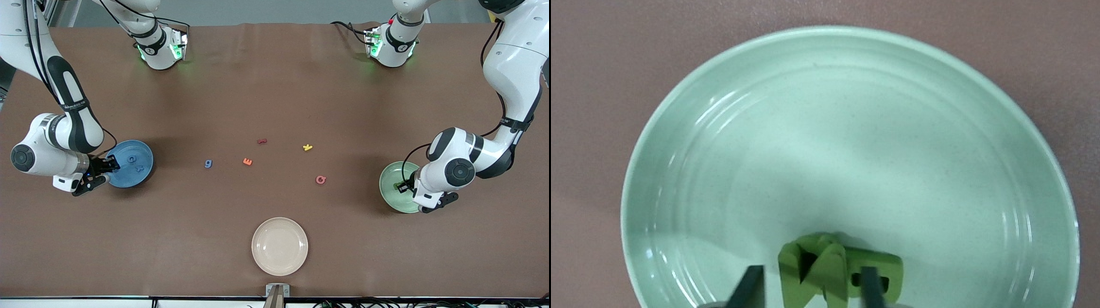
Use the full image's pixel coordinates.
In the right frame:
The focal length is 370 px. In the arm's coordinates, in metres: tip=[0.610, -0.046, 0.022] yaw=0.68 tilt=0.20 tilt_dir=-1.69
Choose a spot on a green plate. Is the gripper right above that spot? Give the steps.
Green plate: at (982, 176)
Going straight down, the gripper lands at: (810, 299)
Offset right in the image ≈ 0.075 m
Offset up in the image ≈ 0.054 m
Image right, in the arm's axes = (cos(yaw), sin(yaw)) = (cos(0.68), sin(0.68)) = (0.778, 0.629)
Image up, in the arm's axes = (-sin(yaw), cos(yaw)) = (-0.629, 0.778)
Move = offset right × image right + offset up × image up = 0.075 × (0.778, 0.629) + 0.054 × (-0.629, 0.778) = (0.024, 0.089) m
New position = tip + move = (0.610, -0.046) + (0.024, 0.089) = (0.634, 0.043) m
Distance to move = √(0.024² + 0.089²) = 0.092 m
Lined up (within 0.02 m)? 0.092 ≥ 0.02, so no
